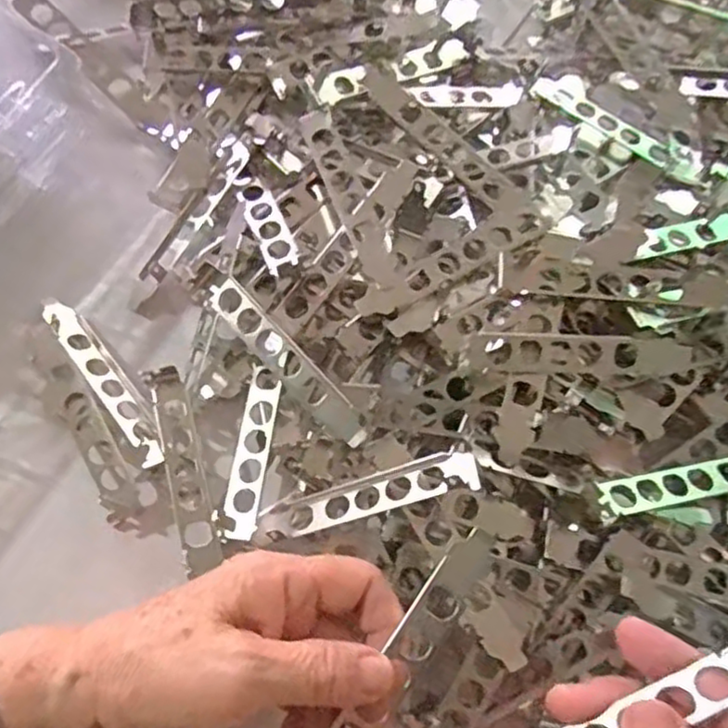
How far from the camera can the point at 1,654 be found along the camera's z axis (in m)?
0.237

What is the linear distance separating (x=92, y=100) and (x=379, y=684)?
352 mm

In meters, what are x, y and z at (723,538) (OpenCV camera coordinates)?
(0.180, 0.093, 0.368)

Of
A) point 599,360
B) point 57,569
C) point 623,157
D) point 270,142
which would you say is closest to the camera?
point 57,569

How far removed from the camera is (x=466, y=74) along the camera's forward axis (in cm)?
46.4

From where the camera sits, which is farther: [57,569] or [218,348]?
[218,348]

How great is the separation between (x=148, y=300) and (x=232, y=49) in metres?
0.173

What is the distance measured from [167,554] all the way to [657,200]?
0.347 m

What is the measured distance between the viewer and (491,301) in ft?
1.185

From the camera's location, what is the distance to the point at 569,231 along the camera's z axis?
1.253ft

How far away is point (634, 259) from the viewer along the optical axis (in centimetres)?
37.1

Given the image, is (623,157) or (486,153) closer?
(486,153)

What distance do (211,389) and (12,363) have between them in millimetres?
110

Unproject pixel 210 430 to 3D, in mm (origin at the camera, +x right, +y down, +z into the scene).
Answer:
(-84, 38, 354)

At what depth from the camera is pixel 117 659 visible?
23.1 centimetres

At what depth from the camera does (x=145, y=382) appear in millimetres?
340

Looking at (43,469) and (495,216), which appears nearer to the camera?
(43,469)

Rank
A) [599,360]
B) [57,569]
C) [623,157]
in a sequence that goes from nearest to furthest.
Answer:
[57,569]
[599,360]
[623,157]

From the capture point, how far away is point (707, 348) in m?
0.380

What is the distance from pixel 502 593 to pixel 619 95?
338 millimetres

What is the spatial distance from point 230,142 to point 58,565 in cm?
26.0

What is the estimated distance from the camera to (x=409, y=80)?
1.457ft

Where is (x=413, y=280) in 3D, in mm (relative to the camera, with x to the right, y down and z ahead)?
(22, -40, 367)
